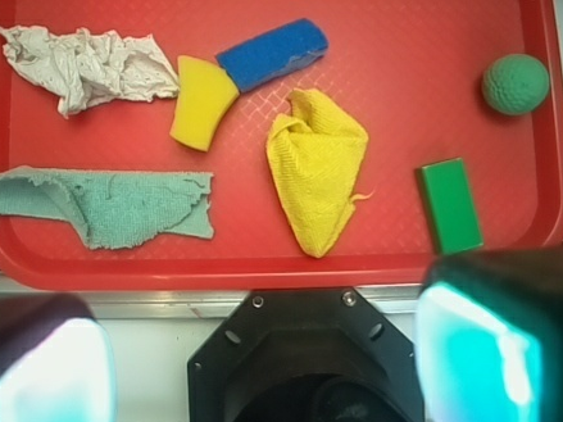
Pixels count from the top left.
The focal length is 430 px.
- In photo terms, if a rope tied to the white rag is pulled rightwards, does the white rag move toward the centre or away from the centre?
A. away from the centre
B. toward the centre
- B.
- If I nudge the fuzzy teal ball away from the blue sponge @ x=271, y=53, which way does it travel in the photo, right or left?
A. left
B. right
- B.
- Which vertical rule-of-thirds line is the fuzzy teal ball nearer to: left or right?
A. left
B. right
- B.
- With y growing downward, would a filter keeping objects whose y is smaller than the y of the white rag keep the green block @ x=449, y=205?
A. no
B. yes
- A.
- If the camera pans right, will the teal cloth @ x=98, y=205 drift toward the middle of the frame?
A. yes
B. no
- B.
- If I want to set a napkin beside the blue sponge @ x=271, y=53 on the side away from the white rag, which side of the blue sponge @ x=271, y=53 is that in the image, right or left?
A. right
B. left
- A.
